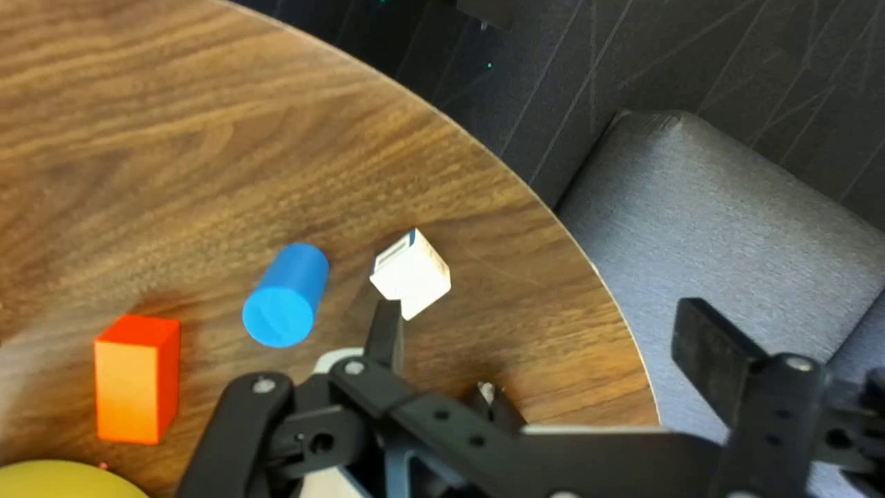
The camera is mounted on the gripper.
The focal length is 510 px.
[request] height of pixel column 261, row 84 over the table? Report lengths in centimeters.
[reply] About 0.0 centimeters
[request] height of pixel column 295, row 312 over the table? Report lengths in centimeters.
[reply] About 6.0 centimeters
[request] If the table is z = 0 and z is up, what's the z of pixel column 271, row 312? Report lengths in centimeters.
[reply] About 6.0 centimeters
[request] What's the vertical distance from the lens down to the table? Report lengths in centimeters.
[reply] About 26.1 centimeters
